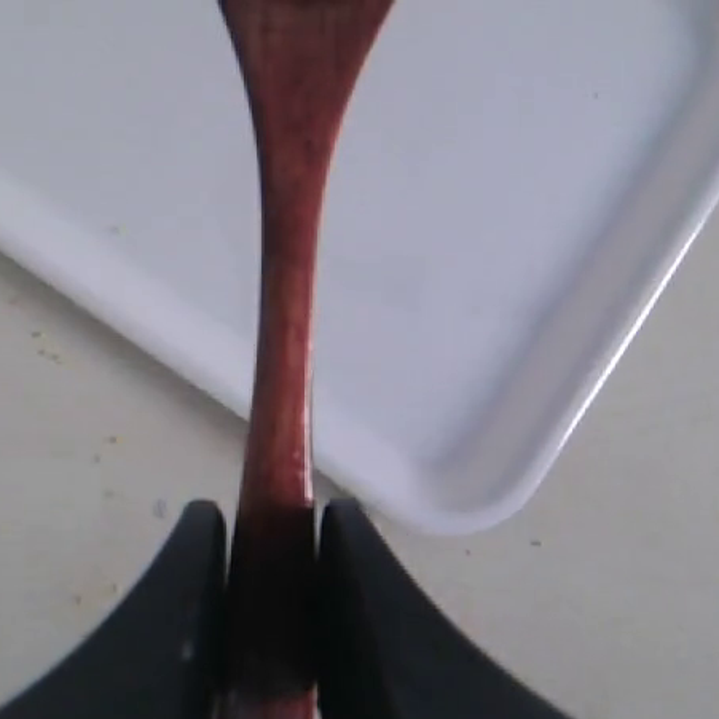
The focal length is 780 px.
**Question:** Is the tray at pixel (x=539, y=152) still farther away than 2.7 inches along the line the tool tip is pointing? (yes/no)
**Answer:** Yes.

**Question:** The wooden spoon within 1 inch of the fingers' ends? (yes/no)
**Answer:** No.

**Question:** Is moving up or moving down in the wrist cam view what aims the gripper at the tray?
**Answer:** Up.

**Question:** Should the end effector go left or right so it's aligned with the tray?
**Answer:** Right.

